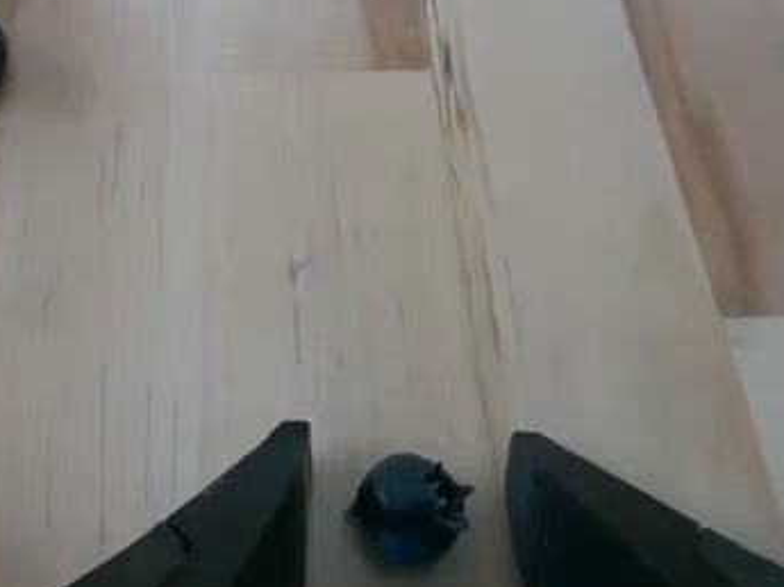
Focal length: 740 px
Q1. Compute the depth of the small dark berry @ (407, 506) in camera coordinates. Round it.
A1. Looks like 10 centimetres.

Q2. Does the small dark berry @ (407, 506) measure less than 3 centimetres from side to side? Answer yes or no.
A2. Yes.

